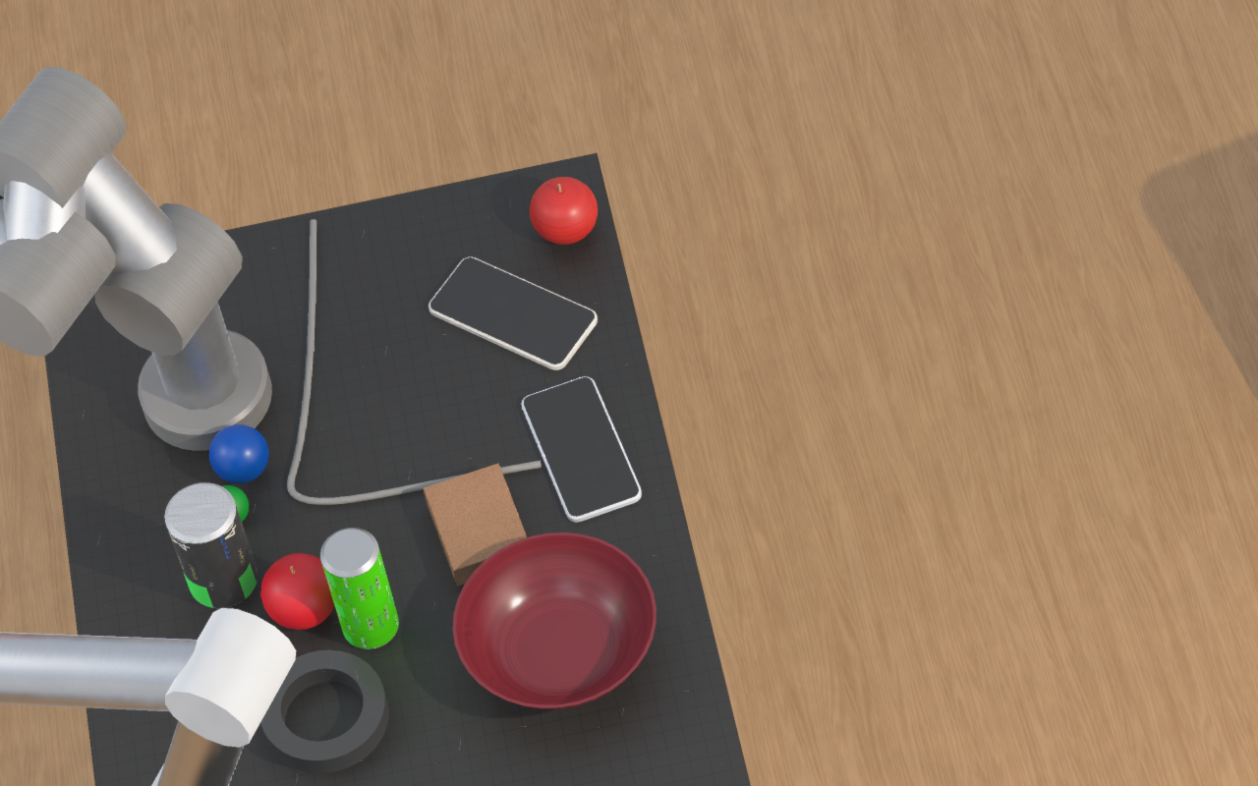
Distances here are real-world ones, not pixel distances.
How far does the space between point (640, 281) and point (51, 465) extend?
0.792m

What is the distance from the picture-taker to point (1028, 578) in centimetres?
426.4

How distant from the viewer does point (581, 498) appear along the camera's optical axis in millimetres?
3324

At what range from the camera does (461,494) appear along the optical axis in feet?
10.874

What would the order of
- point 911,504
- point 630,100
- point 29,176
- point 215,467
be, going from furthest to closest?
point 630,100
point 911,504
point 215,467
point 29,176

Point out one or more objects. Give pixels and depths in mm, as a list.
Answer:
- bowl (554, 620): 3255 mm

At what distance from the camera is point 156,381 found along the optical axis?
3415 millimetres

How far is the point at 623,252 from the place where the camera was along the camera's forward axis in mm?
4605

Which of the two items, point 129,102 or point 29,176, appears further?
point 129,102

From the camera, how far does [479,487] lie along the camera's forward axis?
10.883 feet

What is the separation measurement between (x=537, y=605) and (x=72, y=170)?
58.4 centimetres

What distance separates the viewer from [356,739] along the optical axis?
3.178 metres

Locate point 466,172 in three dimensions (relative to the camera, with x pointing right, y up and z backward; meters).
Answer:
(-0.217, 0.295, -4.706)

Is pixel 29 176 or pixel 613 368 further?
pixel 613 368

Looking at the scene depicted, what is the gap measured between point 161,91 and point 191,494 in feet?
5.588

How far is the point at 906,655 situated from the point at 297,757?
122.1 centimetres

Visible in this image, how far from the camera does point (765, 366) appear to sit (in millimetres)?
4479

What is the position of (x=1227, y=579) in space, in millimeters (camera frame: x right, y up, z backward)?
(720, -224, -4238)
